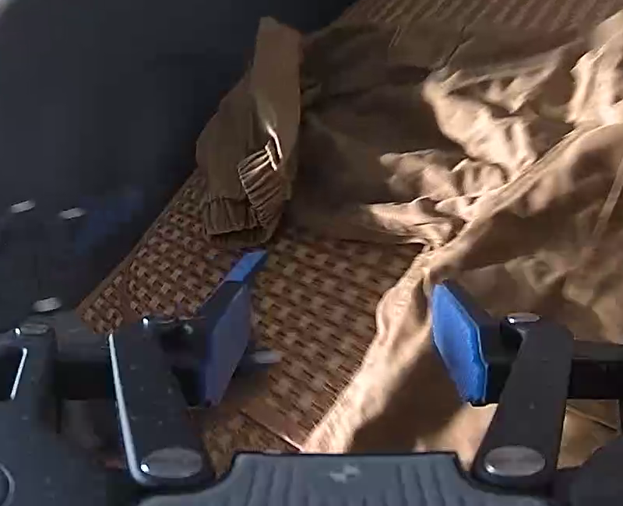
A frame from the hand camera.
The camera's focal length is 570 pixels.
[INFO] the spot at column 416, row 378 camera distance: 0.265m
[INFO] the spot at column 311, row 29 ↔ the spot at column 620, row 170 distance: 0.388m
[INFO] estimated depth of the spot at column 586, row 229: 0.267m
